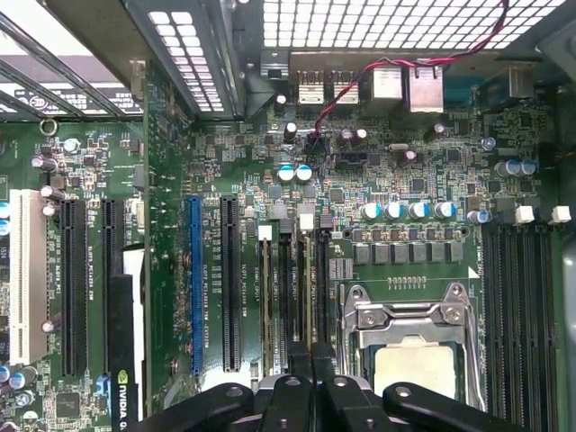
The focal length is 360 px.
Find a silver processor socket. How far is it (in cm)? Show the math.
Position in the image: (410, 361)
Edges: (343, 349), (475, 345)
Apparent size = √((475 - 343)² + (349 - 345)²) = 132 px
Physical size ≈ 7.1 cm
Distance = focal length · physical size / apparent size = 360 · 7.1 / 132 = 19.4 cm
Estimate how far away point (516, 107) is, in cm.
20.3
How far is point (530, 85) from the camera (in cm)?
17.8
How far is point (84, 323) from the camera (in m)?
0.185
